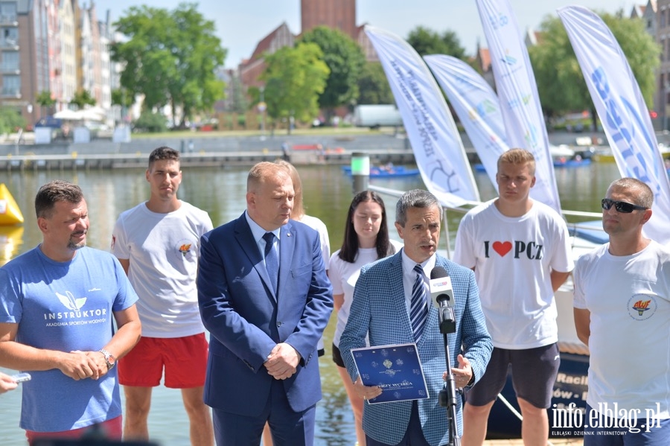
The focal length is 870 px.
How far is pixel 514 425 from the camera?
7.84 metres

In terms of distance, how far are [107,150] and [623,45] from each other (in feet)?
125

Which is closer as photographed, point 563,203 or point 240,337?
point 240,337

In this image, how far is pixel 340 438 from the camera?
27.4 ft

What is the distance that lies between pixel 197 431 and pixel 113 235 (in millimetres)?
1370

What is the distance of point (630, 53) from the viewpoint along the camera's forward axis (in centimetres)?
6209

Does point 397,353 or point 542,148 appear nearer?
point 397,353

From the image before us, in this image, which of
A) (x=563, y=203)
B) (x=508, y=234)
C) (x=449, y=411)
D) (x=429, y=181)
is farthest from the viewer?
(x=563, y=203)

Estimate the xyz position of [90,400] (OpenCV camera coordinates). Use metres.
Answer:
(-1.13, 0.82, 4.01)

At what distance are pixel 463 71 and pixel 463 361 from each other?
7894mm

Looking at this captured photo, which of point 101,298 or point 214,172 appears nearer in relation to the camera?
point 101,298

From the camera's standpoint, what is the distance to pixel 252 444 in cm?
419

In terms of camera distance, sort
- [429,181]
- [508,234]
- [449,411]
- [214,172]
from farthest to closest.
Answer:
[214,172], [429,181], [508,234], [449,411]

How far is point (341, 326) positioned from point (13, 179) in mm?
48524

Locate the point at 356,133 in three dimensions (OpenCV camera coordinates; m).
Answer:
(1.86, -7.85, 76.44)

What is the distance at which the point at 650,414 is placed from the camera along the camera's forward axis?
400cm

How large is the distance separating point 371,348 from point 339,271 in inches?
72.9

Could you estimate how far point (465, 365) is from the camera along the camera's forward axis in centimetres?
375

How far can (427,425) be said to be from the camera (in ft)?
12.6

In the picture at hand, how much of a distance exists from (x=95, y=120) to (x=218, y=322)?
3085 inches

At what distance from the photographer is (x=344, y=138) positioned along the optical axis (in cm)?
6994

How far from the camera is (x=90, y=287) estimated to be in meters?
4.03

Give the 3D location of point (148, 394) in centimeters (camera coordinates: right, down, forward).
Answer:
(-119, 109, 553)
